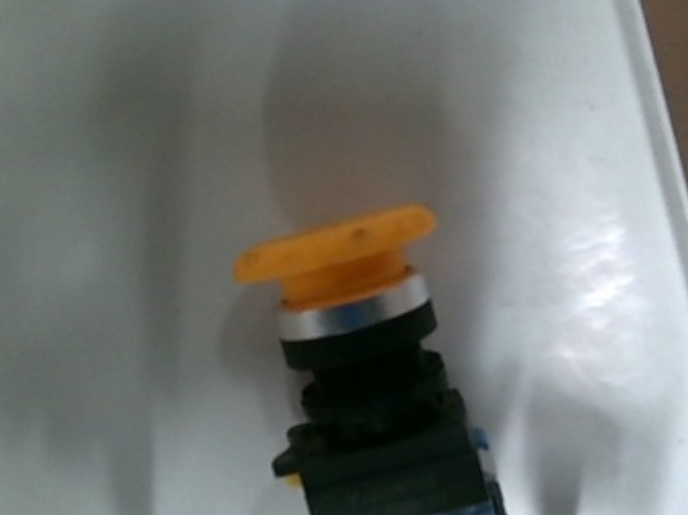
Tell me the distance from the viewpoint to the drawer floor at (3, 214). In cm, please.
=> about 17.9 cm
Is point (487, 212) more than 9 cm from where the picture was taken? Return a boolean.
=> true
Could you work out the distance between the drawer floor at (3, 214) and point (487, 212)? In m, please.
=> about 0.106 m
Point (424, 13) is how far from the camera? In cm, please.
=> about 16.7 cm
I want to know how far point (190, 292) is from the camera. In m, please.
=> about 0.176 m
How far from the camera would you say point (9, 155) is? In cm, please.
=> about 17.8 cm
